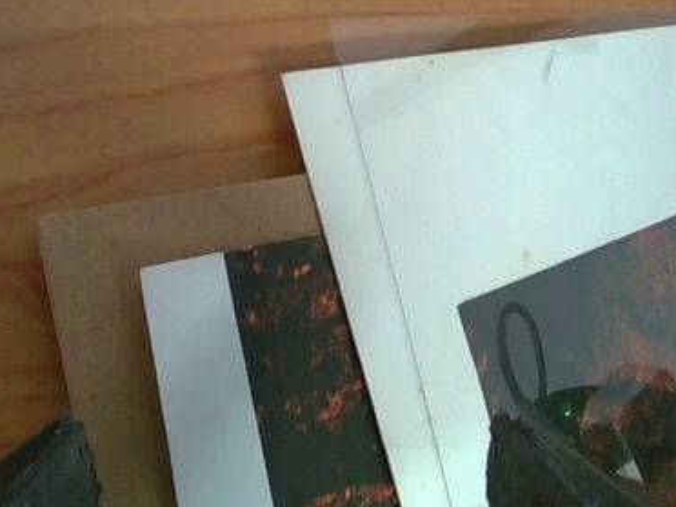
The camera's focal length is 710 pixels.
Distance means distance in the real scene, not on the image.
Now find how far the point at (518, 124) is from the point at (84, 402). No need to be exact.
=> 11 cm.
Is it the case that the point at (115, 171) lies farther from the camera than the point at (518, 124)?
=> No.
Of the two, the point at (338, 155) and the point at (84, 402), which one is farther back?
=> The point at (338, 155).
I'd like the distance from the camera to the point at (26, 297). No need to be exact.
=> 10 cm.
depth of the point at (115, 164)
No need to be exact.
=> 11 cm.
Give me the range from the camera to the point at (51, 142). No need to be exact.
=> 10 cm.
